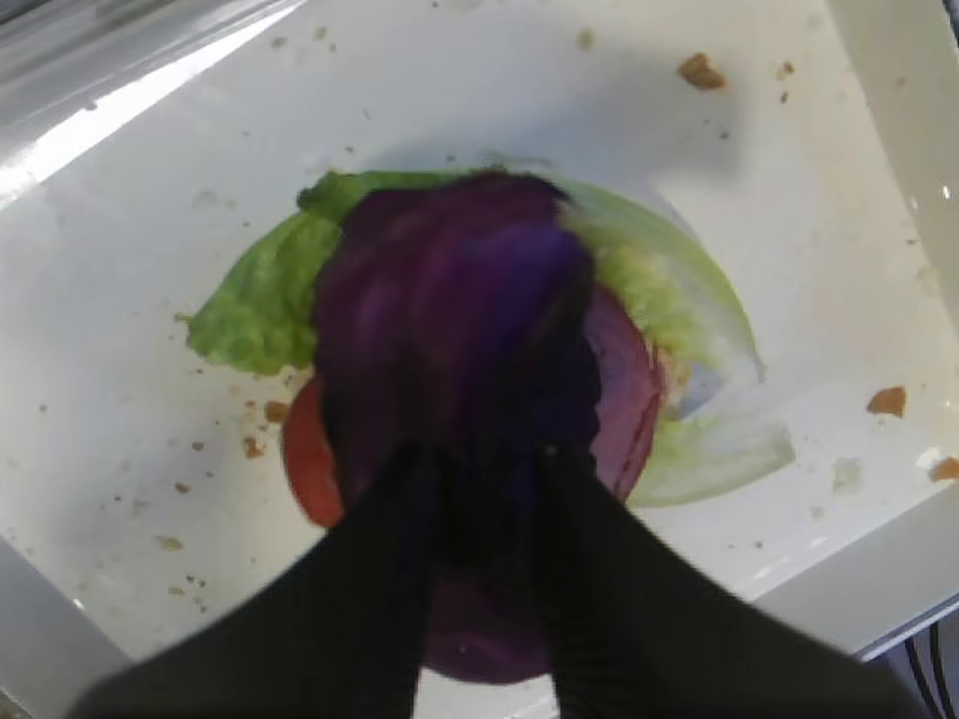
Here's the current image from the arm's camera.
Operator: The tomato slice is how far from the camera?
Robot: 15.3 cm
